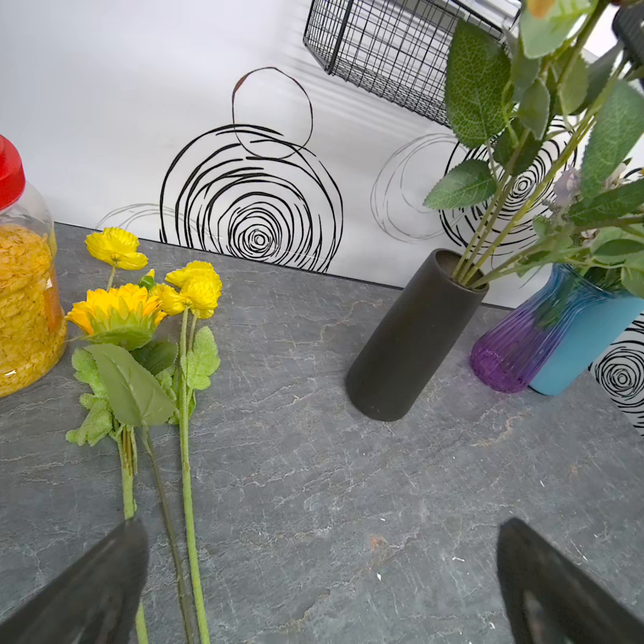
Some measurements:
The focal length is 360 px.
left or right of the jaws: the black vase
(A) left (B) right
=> (B) right
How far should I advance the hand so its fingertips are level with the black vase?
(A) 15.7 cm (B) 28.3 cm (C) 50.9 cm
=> (B) 28.3 cm
